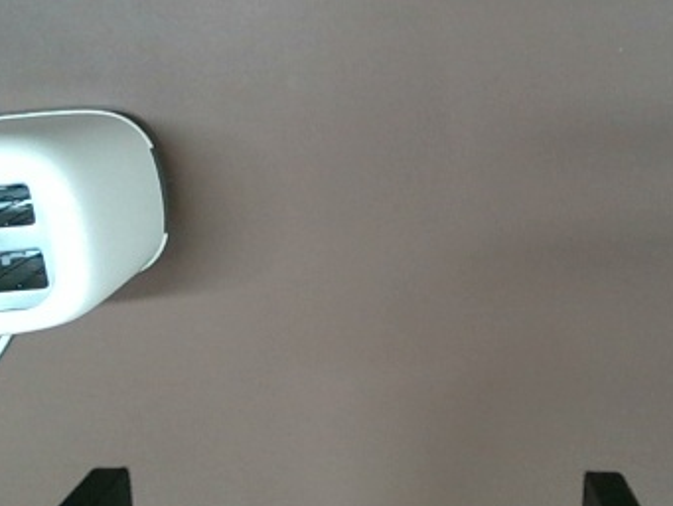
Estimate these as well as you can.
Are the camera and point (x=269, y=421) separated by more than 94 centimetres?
No
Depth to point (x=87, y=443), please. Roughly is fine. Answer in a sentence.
Point (x=87, y=443) appears at a camera distance of 70 centimetres.
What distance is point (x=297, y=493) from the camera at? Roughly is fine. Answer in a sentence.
The scene depth at point (x=297, y=493) is 70 centimetres.
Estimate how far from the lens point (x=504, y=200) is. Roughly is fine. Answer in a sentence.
In camera coordinates, point (x=504, y=200) has a depth of 61 centimetres.
